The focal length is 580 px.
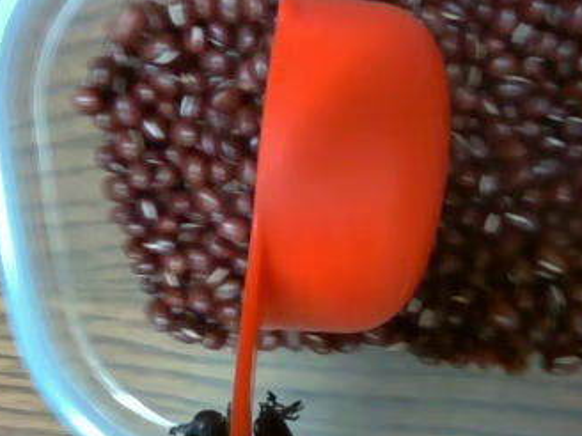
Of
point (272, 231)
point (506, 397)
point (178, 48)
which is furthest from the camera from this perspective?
point (506, 397)

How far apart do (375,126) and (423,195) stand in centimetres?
1.5

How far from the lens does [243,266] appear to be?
13.7 centimetres

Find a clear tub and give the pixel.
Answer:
(27, 323)

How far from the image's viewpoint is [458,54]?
0.451ft

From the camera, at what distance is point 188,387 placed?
0.629 feet

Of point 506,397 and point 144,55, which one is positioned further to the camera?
point 506,397

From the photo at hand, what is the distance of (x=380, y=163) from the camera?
0.325 feet

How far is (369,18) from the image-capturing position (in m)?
0.107

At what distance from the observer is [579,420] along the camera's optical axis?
0.551 feet

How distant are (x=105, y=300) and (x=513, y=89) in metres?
0.140

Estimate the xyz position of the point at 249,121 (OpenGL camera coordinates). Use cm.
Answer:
(-1.0, 2.2, -13.3)

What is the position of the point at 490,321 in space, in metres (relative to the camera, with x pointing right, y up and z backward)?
(0.045, -0.024, -0.134)

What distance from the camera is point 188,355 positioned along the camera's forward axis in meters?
0.190

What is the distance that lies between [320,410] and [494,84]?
0.360 ft

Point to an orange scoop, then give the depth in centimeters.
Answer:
[346,163], 9.8 centimeters

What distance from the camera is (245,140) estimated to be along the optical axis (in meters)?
0.135

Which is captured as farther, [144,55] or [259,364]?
[259,364]

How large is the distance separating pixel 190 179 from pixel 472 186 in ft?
0.222
